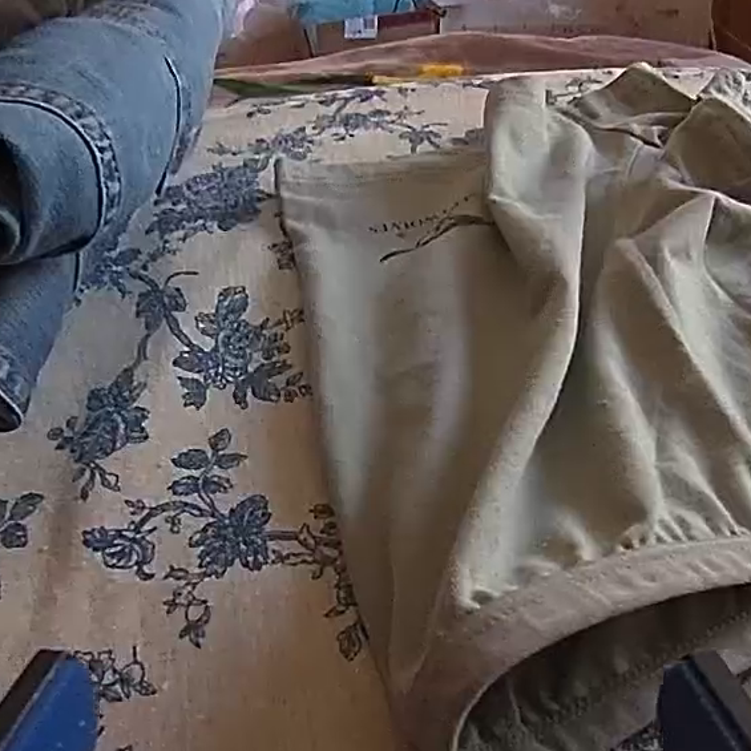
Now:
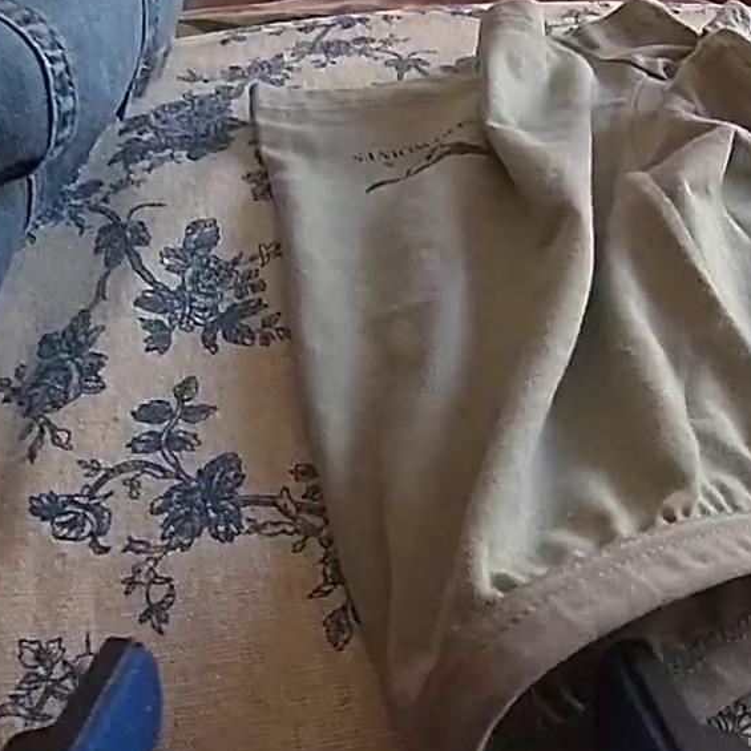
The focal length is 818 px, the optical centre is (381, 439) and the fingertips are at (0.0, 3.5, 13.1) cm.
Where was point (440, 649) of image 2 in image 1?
[428, 653]
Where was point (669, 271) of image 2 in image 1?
[646, 332]
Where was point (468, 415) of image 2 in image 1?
[462, 460]
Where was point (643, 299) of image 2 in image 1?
[622, 357]
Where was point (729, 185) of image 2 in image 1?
[710, 248]
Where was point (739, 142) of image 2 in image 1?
[720, 208]
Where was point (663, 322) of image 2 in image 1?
[639, 377]
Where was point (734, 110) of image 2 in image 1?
[718, 177]
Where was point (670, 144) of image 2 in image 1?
[656, 211]
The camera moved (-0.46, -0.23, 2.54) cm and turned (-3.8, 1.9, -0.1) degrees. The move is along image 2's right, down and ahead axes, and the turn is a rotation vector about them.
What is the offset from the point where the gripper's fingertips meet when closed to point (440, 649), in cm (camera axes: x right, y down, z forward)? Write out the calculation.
Same point in image 1: (428, 653)
Lens distortion: small
Without the rotation = (428, 653) rotated by (3.8, -1.9, 0.1) degrees = (400, 596)
Shift in y = 596 - 649 = -53 px
Pixels from centre = 596 - 439 = 157 px
Depth = (focal length * move down - pixels from centre * move ahead) / shift = (818 * (-0.23) - 157 * 2.54) / (-53) = (-188.14 - 398.78) / (-53) = -586.92 / (-53) = 11.1 cm
Right of the camera = (x - centre x) * depth / focal length = (440 - 381) * 11.1 / 818 = 0.8 cm
Down from the camera = (y - centre y) * depth / focal length = (649 - 439) * 11.1 / 818 = 2.8 cm
Offset = (right, down, depth) - fingertips = (0.8, 2.8, 11.1) - (0.0, 3.5, 13.1) = (0.8, -0.7, -2.0) cm
Between the fingers? maybe
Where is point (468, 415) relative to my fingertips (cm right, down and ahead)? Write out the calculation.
Same point in image 1: (462, 460)
Lens distortion: small
Without the rotation = (462, 460) rotated by (3.8, -1.9, 0.1) degrees = (435, 406)
Shift in x = 435 - 468 = -33 px
Pixels from centre = 435 - 381 = 54 px
Depth = (focal length * move right - pixels from centre * move ahead) / shift = (818 * (-0.46) - 54 * 2.54) / (-33) = (-376.28 - 137.16) / (-33) = -513.44 / (-33) = 15.6 cm
Right of the camera = (x - centre x) * depth / focal length = (468 - 381) * 15.6 / 818 = 1.7 cm
Down from the camera = (y - centre y) * depth / focal length = (415 - 439) * 15.6 / 818 = -0.5 cm
Offset = (right, down, depth) - fingertips = (1.7, -0.5, 15.6) - (0.0, 3.5, 13.1) = (1.7, -4.0, 2.5) cm
Between the fingers? no
